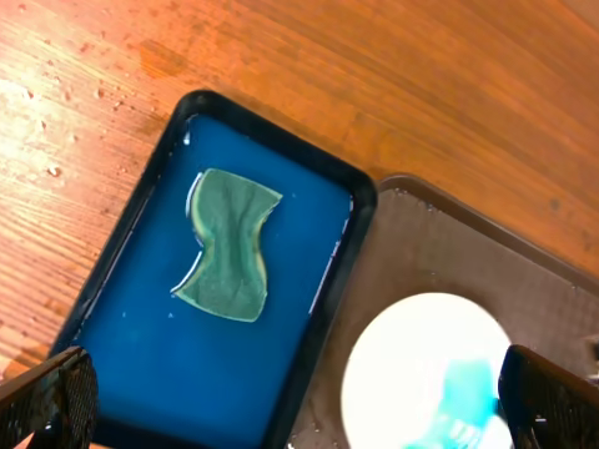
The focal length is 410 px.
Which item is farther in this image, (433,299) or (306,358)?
(433,299)

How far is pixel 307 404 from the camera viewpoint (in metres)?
0.359

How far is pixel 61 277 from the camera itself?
1.020 ft

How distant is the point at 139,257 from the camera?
0.325 metres

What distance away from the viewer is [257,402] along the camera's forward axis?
34.4 cm

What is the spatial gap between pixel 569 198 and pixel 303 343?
36.8 cm

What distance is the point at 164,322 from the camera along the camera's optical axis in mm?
328

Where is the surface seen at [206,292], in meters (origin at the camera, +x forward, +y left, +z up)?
(0.314, 0.072, -0.053)

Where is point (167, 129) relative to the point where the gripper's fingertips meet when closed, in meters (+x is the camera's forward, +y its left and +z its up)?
(0.219, 0.101, 0.108)

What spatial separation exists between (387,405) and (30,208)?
0.350 meters

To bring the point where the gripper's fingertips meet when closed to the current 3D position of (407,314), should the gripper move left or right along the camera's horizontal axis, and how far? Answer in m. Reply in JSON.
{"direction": "right", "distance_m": 0.107}

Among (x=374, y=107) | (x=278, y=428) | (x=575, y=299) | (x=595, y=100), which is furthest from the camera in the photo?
(x=595, y=100)

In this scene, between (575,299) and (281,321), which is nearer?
(281,321)

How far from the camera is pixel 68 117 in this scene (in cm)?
32.2

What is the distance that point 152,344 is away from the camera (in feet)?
1.062

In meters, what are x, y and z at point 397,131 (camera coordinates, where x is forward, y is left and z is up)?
(0.416, -0.100, 0.095)

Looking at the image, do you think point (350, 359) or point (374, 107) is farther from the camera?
point (374, 107)

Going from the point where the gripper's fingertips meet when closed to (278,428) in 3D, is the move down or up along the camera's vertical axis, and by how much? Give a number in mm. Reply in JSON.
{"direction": "down", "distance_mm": 137}

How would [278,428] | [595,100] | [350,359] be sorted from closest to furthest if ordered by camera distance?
[278,428] < [350,359] < [595,100]

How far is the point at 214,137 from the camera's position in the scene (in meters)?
0.353

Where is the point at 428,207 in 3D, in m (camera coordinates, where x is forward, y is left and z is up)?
(0.415, -0.132, 0.017)

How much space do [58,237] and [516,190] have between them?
0.459m

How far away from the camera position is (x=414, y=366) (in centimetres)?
39.3

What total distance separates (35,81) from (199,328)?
0.777 ft

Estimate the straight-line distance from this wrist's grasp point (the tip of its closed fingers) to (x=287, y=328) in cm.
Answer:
26.8

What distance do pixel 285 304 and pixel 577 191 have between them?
38.7cm

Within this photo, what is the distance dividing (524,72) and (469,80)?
3.26 inches
